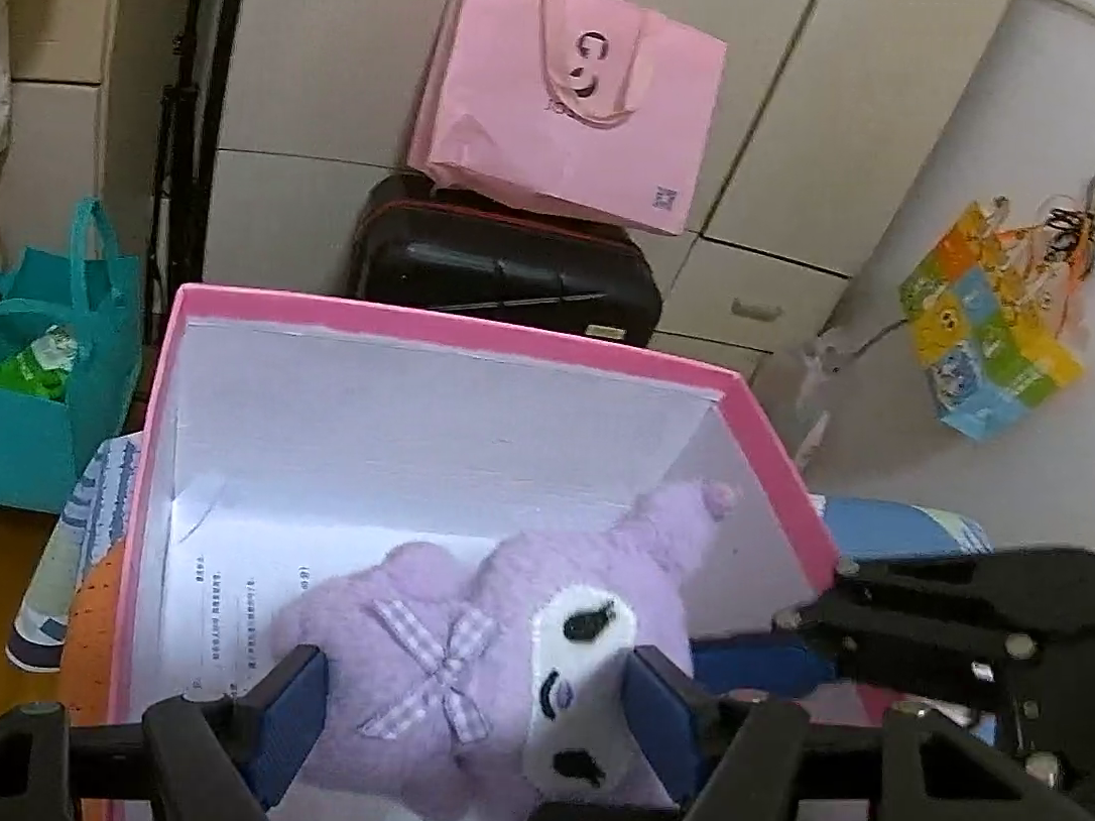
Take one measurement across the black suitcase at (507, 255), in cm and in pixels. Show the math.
Physical size: about 35.8 cm
Edge pixels: (355, 230), (655, 280)
Apparent size = sqrt((655 - 355)^2 + (280 - 230)^2) = 304 px
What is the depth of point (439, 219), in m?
0.797
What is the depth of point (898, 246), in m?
1.076
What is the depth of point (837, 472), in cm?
120.6
